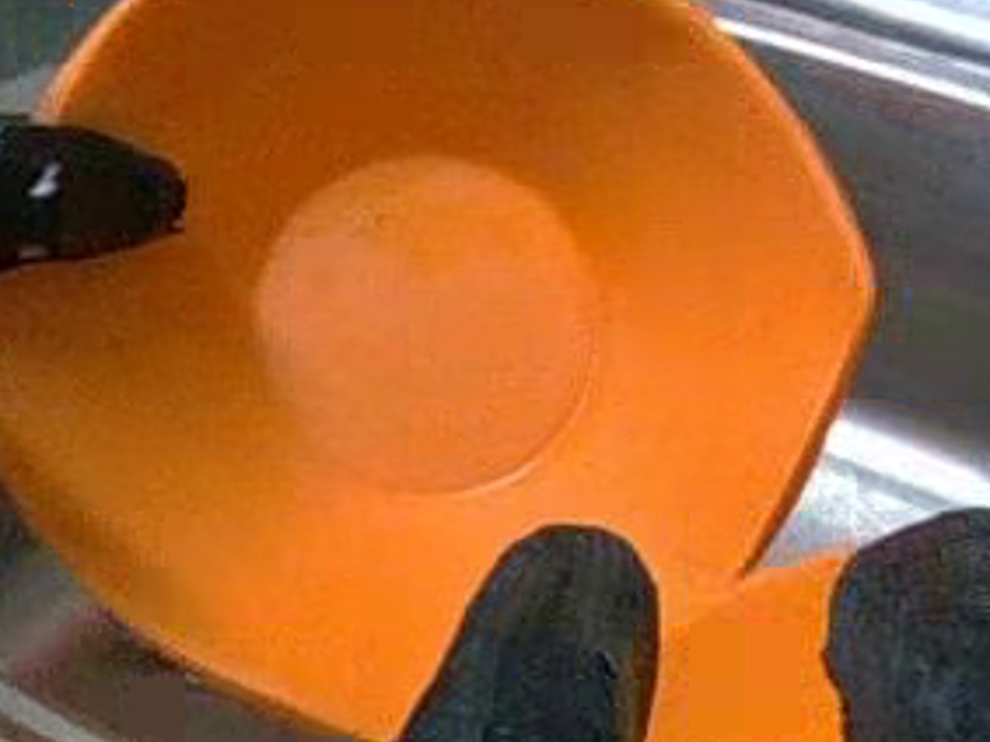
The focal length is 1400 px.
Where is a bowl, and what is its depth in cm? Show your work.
Pixel: (393, 316)
Edges: (190, 197), (793, 499)
Apparent size = sqrt((793 - 190)^2 + (499 - 197)^2) = 674 px
True size ≈ 16.1 cm
Distance from the camera = focal length * true size / apparent size = 1400 * 16.1 / 674 = 33.4 cm
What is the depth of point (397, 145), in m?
0.348
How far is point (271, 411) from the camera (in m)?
0.350
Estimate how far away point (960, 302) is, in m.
0.511
